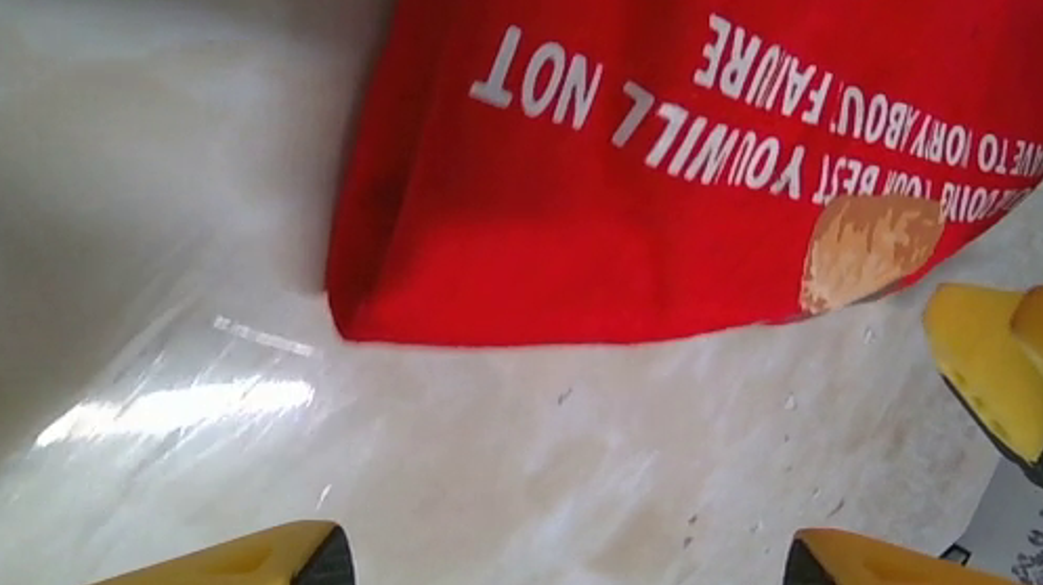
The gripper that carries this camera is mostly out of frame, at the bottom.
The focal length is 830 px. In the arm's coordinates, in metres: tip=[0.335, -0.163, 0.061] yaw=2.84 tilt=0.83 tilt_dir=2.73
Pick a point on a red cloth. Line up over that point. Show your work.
Red cloth: pixel (727, 59)
Going straight down, the gripper lands at: (329, 381)
Gap right in the picture ≈ 0.057 m
Gap up in the picture ≈ 0.041 m
Picture right, in the arm's axes = (cos(yaw), sin(yaw)) = (cos(2.84), sin(2.84)) = (-0.955, 0.297)
Picture up, in the arm's axes = (-sin(yaw), cos(yaw)) = (-0.297, -0.955)
Move = gap right × picture right + gap up × picture up = 0.057 × (-0.955, 0.297) + 0.041 × (-0.297, -0.955) = (-0.067, -0.022) m
Target = tip + move = (0.335, -0.163) + (-0.067, -0.022) = (0.268, -0.185) m
Distance to move = √((-0.067)² + (-0.022)²) = 0.071 m
Lined up to begin with (within 0.02 m)? 0.071 ≥ 0.02, so no
